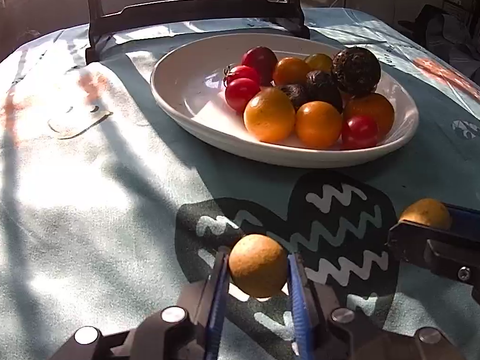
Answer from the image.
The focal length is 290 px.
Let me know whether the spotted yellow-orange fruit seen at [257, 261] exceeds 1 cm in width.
yes
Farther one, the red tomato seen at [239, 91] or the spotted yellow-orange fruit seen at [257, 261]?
red tomato
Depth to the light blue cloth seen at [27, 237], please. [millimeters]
149
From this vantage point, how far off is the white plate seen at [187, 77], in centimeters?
27.9
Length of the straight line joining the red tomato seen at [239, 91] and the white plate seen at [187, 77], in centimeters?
7.8
